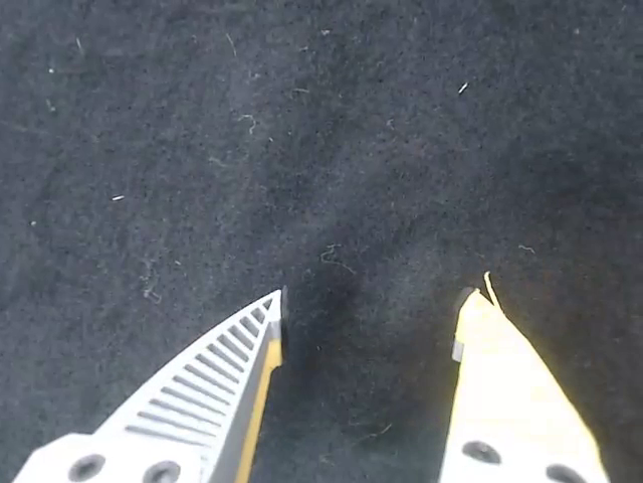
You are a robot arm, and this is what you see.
### Please give distance of point (182, 370) from point (367, 329). I need it in meters. Number only.
0.061

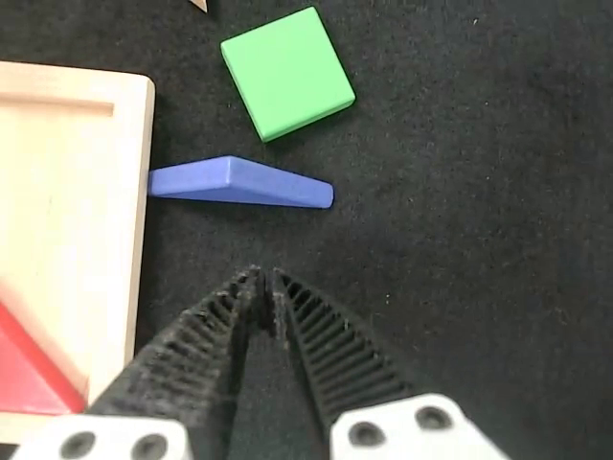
### Please give distance of point (209, 262) from point (552, 445). I need it in meters. Number only.
0.144

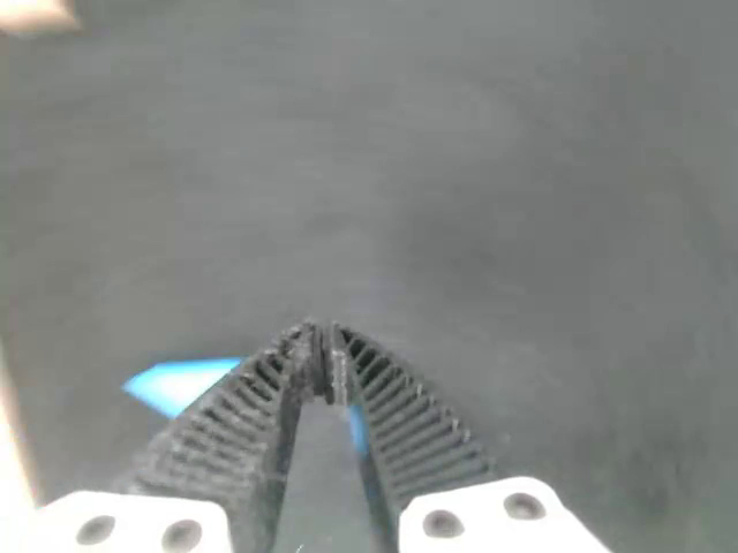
### Please give distance of point (491, 381) from point (385, 386). I need it in meters. Number only.
0.086

